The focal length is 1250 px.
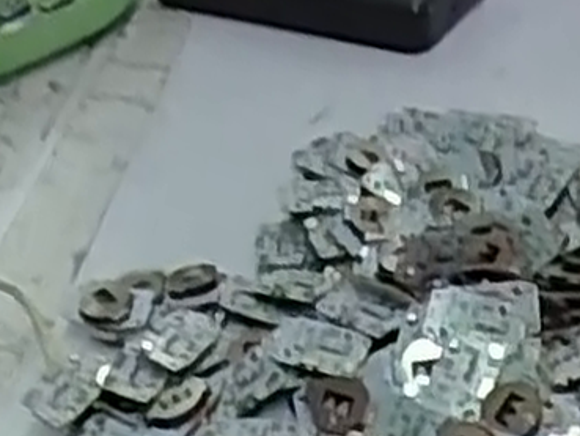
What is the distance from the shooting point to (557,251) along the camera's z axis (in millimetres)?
413

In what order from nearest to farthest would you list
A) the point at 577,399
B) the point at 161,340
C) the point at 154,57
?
the point at 577,399 → the point at 161,340 → the point at 154,57

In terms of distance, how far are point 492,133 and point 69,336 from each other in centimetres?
17.1

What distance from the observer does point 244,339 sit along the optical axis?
0.420 metres

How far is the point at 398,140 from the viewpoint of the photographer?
0.472 metres

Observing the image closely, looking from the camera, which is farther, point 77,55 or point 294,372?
point 77,55

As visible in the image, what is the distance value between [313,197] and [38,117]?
0.543ft

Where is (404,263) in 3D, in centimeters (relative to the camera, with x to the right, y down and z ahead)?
(3.7, 1.5, 40.3)

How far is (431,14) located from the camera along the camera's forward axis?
56.5 cm

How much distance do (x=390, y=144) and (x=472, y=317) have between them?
0.367 feet

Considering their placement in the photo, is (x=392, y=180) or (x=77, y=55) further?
(x=77, y=55)

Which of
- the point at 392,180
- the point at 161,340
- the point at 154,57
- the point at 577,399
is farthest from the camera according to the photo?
the point at 154,57

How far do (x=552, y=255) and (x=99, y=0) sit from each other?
0.983 ft

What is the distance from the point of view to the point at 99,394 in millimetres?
394

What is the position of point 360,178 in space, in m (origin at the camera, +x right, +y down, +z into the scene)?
(0.026, -0.015, 0.462)

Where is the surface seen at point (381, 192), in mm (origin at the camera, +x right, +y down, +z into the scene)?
(33, -9, 454)

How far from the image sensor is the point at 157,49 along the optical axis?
601 millimetres

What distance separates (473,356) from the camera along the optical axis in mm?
367

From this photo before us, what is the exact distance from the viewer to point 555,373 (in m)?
0.368

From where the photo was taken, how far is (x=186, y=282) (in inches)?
17.13

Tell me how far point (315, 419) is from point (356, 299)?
0.044 meters

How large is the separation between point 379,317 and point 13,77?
27.2 centimetres

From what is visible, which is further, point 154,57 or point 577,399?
point 154,57
